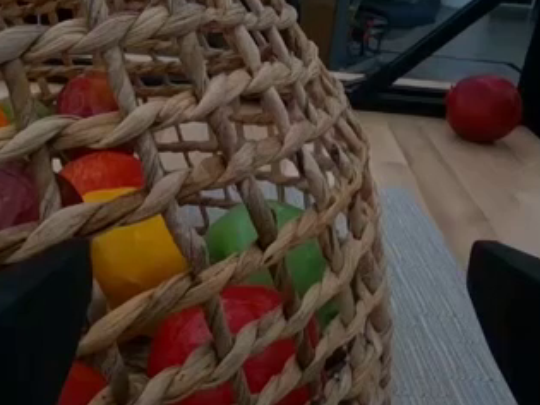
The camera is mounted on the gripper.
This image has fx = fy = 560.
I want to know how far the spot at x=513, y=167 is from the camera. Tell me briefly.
The depth of the spot at x=513, y=167 is 63.6 cm.

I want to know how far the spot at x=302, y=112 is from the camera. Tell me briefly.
The depth of the spot at x=302, y=112 is 19.2 cm.

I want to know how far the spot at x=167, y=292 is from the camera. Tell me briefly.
The depth of the spot at x=167, y=292 is 15.4 cm.

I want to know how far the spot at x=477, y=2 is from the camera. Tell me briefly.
The depth of the spot at x=477, y=2 is 71.9 cm.

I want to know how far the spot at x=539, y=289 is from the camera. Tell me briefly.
The depth of the spot at x=539, y=289 is 9.1 cm.

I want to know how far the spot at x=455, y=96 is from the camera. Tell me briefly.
The depth of the spot at x=455, y=96 is 69.9 cm.

